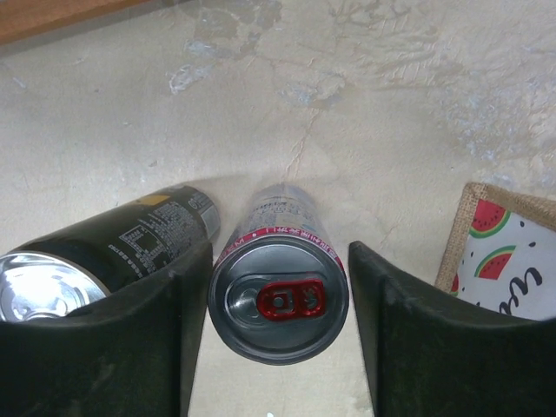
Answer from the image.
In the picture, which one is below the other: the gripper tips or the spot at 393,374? the spot at 393,374
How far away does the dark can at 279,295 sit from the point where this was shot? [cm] 12.2 centimetres
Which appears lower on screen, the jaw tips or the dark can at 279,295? the dark can at 279,295
